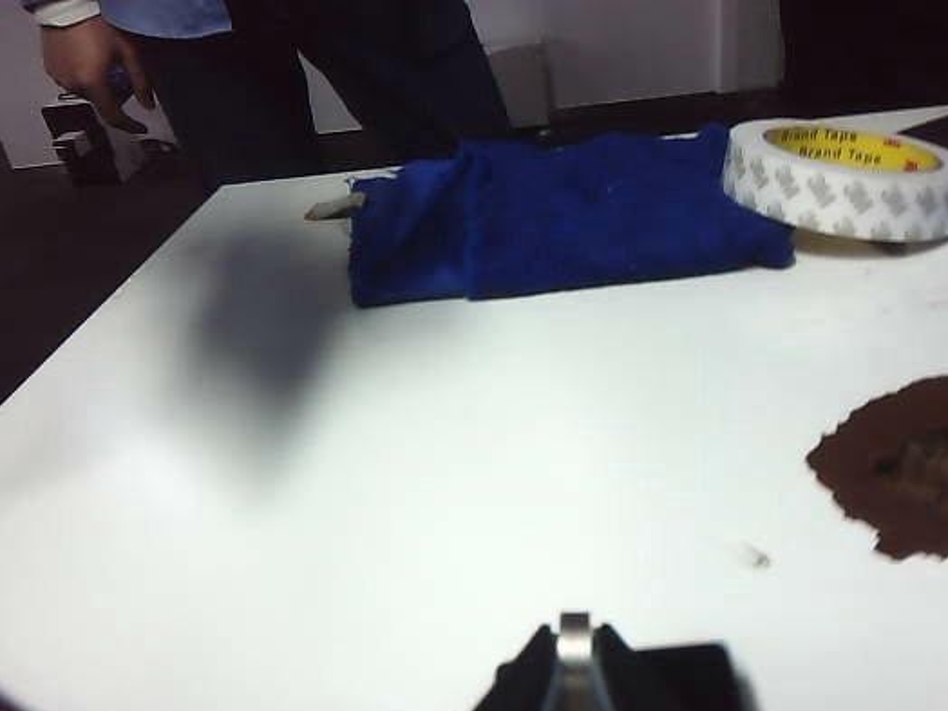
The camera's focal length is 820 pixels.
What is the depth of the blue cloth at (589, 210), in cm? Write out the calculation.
True size ≈ 20.5 cm
Edge pixels: (354, 230), (730, 199)
Size in pixels = √((730 − 354)² + (230 − 199)²) = 377 px
Distance from the camera = focal length × true size / size in pixels = 820 × 20.5 / 377 = 44.6 cm
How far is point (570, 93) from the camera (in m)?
3.739
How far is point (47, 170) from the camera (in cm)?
373.8
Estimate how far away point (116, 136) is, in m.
3.659
